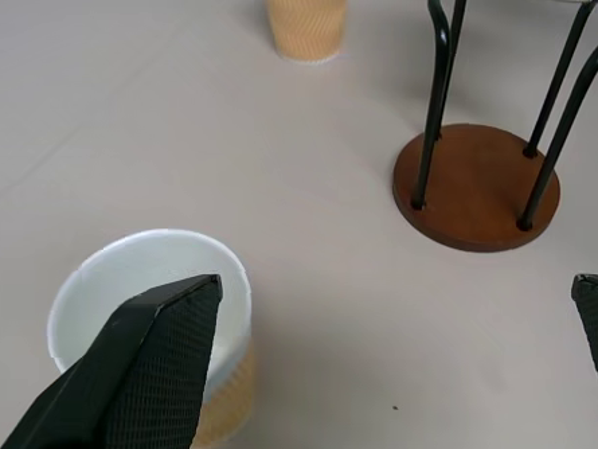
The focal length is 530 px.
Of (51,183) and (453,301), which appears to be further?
(51,183)

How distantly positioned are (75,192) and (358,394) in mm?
228

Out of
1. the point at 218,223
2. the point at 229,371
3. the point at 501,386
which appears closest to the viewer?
the point at 229,371

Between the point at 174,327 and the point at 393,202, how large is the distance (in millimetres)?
263

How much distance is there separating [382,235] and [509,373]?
10.7 cm

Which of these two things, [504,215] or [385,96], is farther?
[385,96]

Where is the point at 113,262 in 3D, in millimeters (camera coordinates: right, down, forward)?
(-74, 16, 218)

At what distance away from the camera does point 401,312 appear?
283 millimetres

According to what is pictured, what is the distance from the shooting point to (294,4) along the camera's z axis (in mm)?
386

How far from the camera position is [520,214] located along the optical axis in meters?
0.307

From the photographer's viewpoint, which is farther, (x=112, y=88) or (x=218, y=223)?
(x=112, y=88)

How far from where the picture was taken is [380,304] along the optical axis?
0.942 ft

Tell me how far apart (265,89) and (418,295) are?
0.679 ft

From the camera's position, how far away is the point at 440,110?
0.855 feet

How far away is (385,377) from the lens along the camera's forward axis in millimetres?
260

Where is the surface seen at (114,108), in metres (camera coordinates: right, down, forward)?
(-0.136, -0.086, 0.410)

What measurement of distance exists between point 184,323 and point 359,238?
0.772 ft

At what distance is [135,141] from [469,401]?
0.280m

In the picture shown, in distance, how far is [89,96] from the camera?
42.1 centimetres

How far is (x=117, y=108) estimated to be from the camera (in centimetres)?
40.9

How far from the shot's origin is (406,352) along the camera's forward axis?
268mm

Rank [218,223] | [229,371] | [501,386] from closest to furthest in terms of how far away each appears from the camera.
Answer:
[229,371] → [501,386] → [218,223]

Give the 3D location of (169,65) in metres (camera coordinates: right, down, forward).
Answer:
(-0.102, -0.127, 0.438)
